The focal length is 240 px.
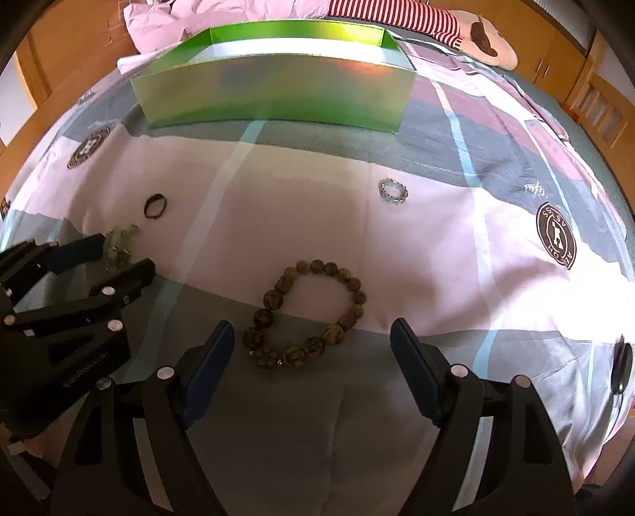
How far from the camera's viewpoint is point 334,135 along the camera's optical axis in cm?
20.1

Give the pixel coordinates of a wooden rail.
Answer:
(595, 106)

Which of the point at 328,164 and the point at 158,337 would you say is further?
the point at 328,164

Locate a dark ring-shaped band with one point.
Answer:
(155,205)

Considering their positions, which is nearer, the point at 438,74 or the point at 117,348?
the point at 117,348

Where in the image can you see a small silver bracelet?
(392, 191)

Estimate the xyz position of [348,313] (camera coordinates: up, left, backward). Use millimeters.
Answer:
(-30, -19, -132)

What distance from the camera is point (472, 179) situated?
190 mm

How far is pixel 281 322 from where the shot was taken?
13.1 centimetres

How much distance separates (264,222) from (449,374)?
136 mm

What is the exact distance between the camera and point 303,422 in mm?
107

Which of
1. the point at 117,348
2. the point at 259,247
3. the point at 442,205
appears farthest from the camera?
the point at 442,205

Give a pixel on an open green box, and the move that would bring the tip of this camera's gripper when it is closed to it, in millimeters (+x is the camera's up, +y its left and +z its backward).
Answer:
[274,95], offset (182, 36, -52)

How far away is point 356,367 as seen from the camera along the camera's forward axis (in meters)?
0.122

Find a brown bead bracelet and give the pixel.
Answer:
[305,313]

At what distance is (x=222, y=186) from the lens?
171 mm

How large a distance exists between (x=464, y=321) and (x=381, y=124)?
0.599 feet

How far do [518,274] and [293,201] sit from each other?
7.47 inches

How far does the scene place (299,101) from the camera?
18.6 centimetres

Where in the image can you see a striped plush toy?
(436, 20)

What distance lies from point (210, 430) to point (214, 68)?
26.6cm

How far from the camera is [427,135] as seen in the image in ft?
0.699

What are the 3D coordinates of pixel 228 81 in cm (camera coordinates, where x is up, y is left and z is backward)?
(15.7, 7.6, -16.5)
